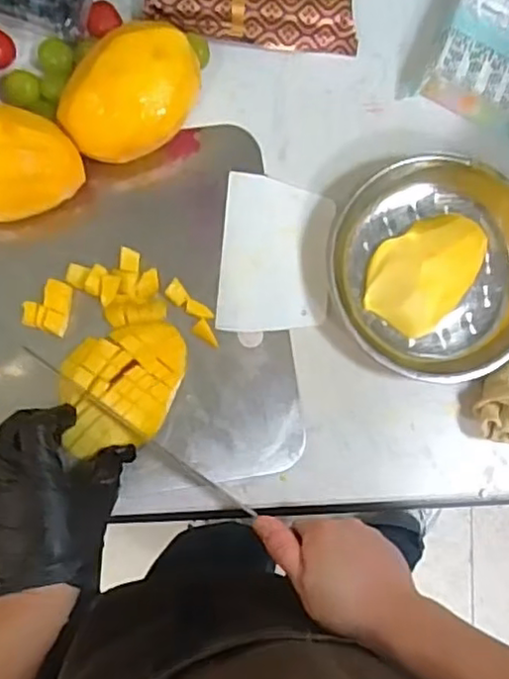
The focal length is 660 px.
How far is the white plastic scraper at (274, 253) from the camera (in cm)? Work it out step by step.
Endpoints: (262, 175), (262, 333)
Physical size ≈ 13.4 cm
Size in the image = 333 − 175 = 158 px
Depth = focal length × physical size ÷ size in the image = 660 × 13.4 ÷ 158 = 56.0 cm
